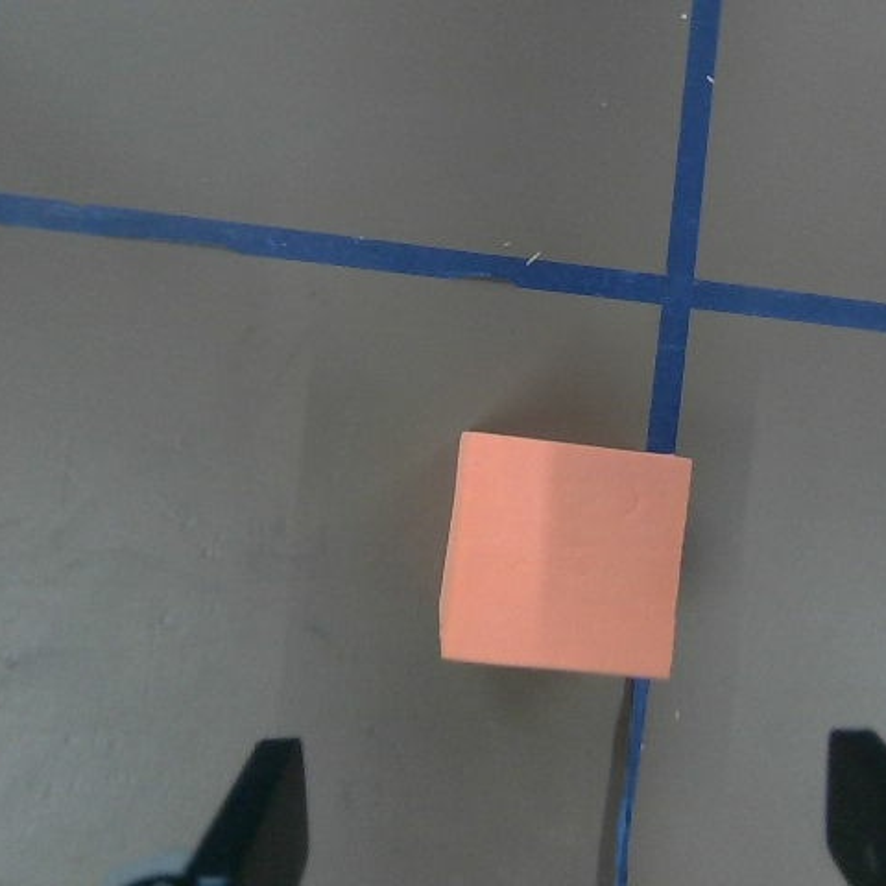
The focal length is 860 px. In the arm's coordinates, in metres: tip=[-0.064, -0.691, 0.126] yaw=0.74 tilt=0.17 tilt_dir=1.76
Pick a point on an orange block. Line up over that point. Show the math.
Orange block: pixel (563, 543)
Where the gripper would land: (522, 677)
Offset right in the picture ≈ 0.011 m
Offset up in the picture ≈ 0.034 m
Picture right, in the arm's axes = (cos(yaw), sin(yaw)) = (cos(0.74), sin(0.74)) = (0.738, 0.674)
Picture up, in the arm's axes = (-sin(yaw), cos(yaw)) = (-0.674, 0.738)
Move = offset right × picture right + offset up × picture up = 0.011 × (0.738, 0.674) + 0.034 × (-0.674, 0.738) = (-0.015, 0.033) m
Target = tip + move = (-0.064, -0.691) + (-0.015, 0.033) = (-0.079, -0.658) m
Length of the move = √((-0.015)² + 0.033²) = 0.036 m
Lined up before moving (within 0.02 m)? 0.036 ≥ 0.02, so no
